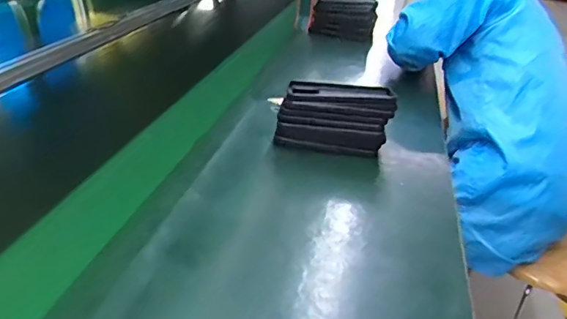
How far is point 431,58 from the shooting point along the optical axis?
112.3cm

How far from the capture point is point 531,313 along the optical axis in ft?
5.186

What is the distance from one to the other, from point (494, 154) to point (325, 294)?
68.4cm

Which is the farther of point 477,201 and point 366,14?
point 366,14

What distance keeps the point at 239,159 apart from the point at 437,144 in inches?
16.71

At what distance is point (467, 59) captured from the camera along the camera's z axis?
115.2 centimetres

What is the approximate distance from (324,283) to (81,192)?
419 millimetres

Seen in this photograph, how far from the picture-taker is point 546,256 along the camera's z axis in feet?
3.600

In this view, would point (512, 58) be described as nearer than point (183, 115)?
No

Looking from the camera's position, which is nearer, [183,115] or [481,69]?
[183,115]

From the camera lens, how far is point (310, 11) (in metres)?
1.403

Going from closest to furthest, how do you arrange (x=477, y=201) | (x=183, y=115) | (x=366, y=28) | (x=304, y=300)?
1. (x=304, y=300)
2. (x=183, y=115)
3. (x=477, y=201)
4. (x=366, y=28)

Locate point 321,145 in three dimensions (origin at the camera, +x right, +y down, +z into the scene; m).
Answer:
(0.060, -0.023, 0.792)

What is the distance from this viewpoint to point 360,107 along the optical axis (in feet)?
2.509

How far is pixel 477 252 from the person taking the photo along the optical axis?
1.045m

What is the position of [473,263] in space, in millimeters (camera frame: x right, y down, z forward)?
(404, 220, 1067)

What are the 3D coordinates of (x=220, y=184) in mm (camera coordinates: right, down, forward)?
(-88, 35, 698)

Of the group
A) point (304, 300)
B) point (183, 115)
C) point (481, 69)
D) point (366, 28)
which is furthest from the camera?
point (366, 28)

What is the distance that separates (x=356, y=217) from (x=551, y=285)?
26.18 inches

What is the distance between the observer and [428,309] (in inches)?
20.02

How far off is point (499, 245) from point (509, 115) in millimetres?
270

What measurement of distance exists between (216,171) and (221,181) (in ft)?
0.052

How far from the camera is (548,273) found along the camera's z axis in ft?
3.555
